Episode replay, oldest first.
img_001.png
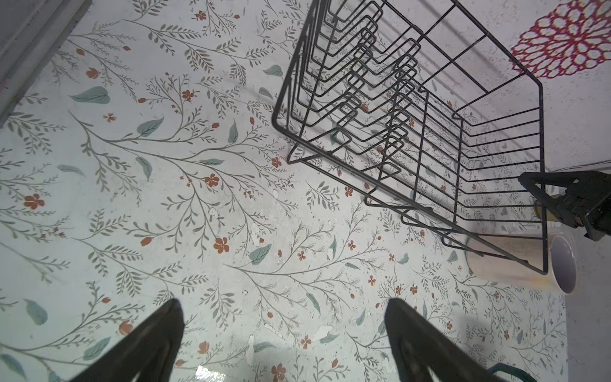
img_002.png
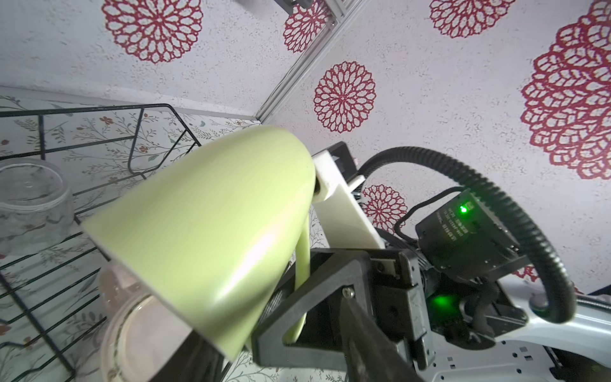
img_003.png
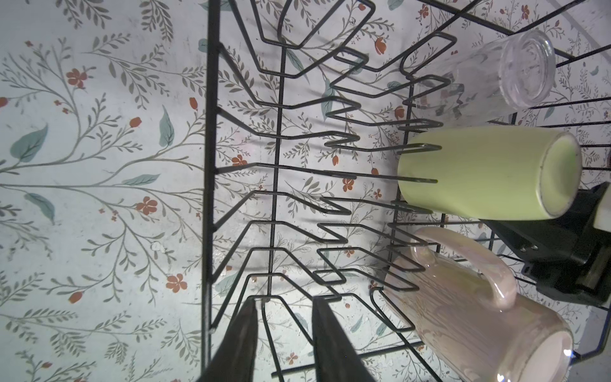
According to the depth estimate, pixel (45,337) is 18.4 centimetres from the camera.
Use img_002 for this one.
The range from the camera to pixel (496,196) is 11.2 centimetres.
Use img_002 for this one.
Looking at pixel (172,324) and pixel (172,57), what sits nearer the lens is pixel (172,324).
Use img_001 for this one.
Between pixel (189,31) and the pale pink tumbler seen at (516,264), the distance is 60.2 centimetres.
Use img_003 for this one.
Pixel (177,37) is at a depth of 18.5 centimetres.
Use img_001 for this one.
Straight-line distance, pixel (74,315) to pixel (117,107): 20.3 centimetres.
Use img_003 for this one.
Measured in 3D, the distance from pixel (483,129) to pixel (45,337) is 41.0 centimetres.
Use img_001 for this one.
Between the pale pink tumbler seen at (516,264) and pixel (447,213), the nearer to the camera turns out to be the pale pink tumbler seen at (516,264).
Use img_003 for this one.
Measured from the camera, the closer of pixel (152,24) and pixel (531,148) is pixel (531,148).
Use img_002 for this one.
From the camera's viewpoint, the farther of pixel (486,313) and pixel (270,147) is pixel (486,313).
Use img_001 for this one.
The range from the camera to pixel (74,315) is 20.3 centimetres.
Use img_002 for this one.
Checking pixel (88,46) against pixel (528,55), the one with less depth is pixel (88,46).
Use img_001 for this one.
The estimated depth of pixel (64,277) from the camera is 20.4 centimetres.
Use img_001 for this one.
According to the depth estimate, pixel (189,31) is 28.6 centimetres from the camera.
